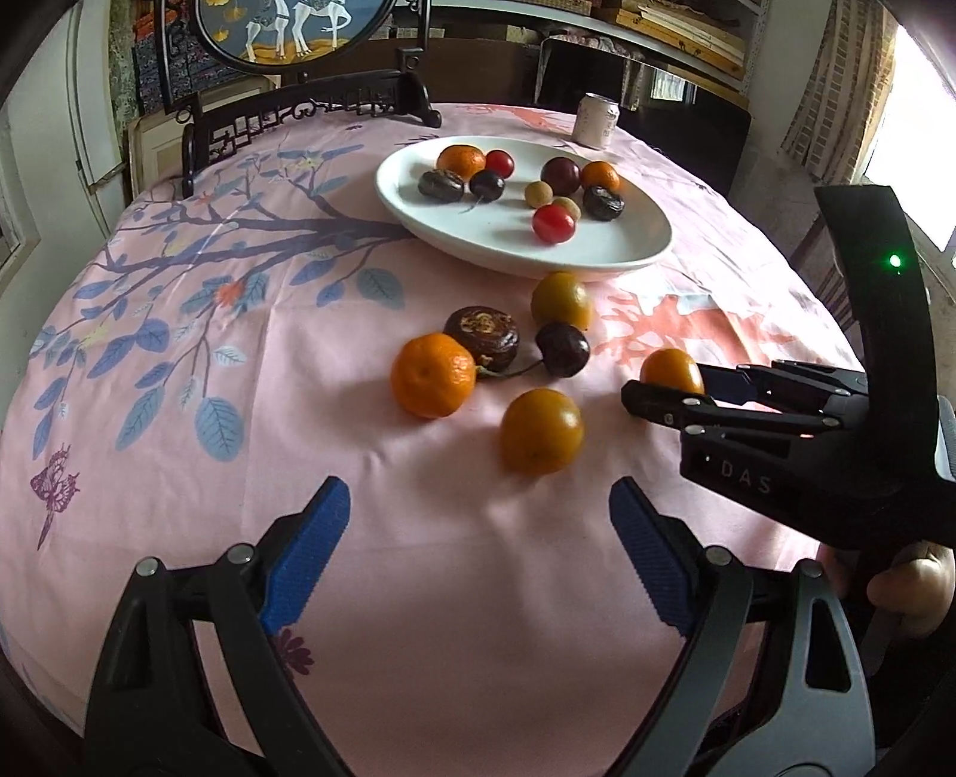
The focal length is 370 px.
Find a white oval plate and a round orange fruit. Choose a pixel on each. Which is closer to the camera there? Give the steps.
White oval plate: at (493, 235), depth ≈ 26.3 cm
Round orange fruit: at (433, 373), depth ≈ 15.6 cm
Compare the depths: 15.6 < 26.3
Closer to the camera: round orange fruit
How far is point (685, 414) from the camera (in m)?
0.132
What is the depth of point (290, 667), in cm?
9.4
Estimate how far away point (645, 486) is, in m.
0.162
